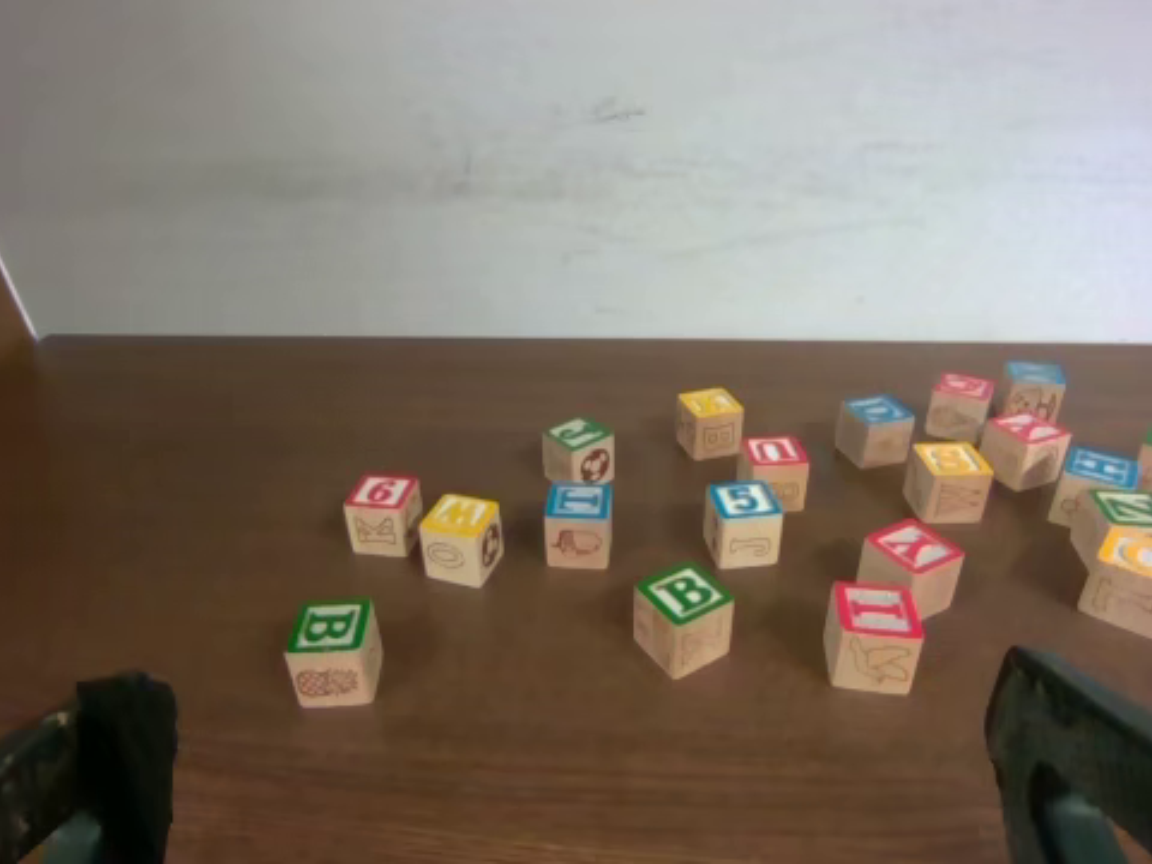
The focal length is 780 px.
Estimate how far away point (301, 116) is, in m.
0.570
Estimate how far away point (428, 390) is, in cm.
56.6
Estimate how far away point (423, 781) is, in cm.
28.5
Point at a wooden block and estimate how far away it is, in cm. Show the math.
Location: (874, 632)
Edge pixels: (869, 689), (877, 586)
Size in pixels = √((877 - 869)² + (689 - 586)²) = 103 px
True size ≈ 4.1 cm
Depth = focal length × true size / size in pixels = 780 × 4.1 / 103 = 31.0 cm
